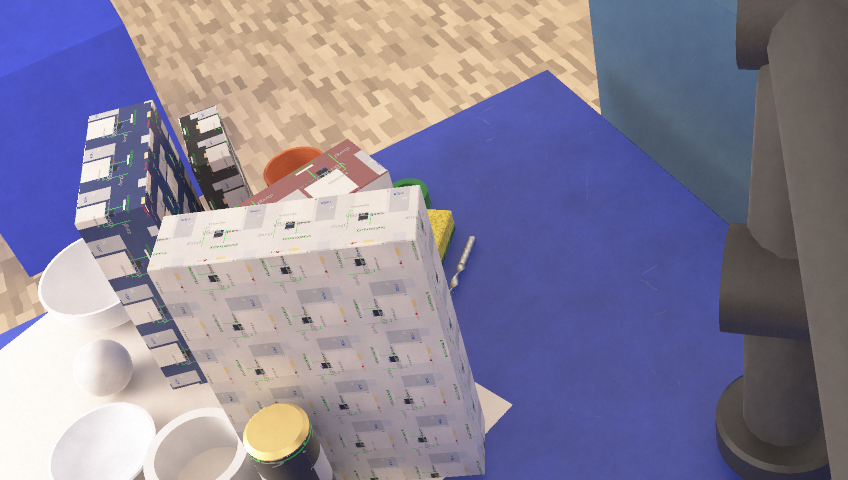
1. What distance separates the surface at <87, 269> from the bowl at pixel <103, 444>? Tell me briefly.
23.4 cm
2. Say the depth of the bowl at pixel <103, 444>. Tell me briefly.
Somewhere near 101.6 cm.
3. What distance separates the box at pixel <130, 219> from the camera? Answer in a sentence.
It's roughly 89.8 cm from the lens.
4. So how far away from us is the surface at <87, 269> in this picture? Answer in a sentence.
The depth is 117.2 cm.
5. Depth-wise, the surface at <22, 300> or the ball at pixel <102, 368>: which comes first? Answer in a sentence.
Pretty sure it's the ball at pixel <102, 368>.
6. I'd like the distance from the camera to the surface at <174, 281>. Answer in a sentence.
The depth is 75.6 cm.
